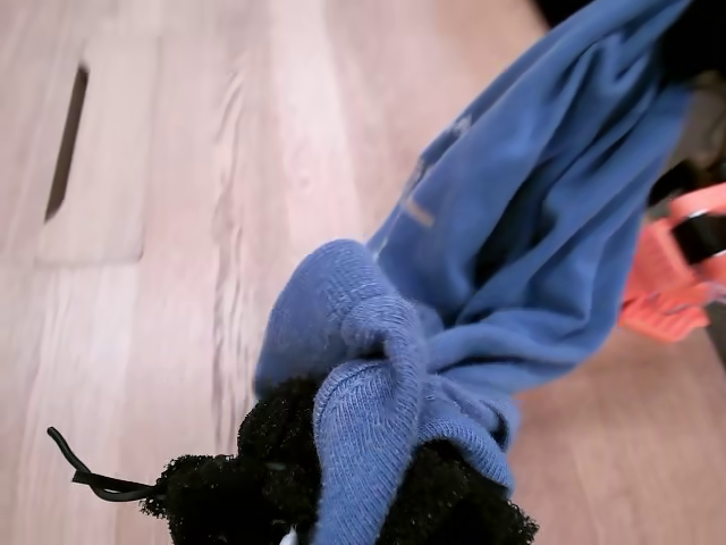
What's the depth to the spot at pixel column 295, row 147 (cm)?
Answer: About 41.8 centimeters.
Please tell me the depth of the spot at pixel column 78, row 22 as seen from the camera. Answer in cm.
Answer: That's 45.6 centimeters.
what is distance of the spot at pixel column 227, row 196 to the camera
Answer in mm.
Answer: Approximately 384 millimeters.
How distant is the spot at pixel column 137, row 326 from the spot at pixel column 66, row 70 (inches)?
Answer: Approximately 12.2 inches.
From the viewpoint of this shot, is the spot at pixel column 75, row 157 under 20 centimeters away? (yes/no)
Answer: no
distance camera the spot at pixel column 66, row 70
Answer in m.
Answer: It's roughly 0.424 meters from the lens.
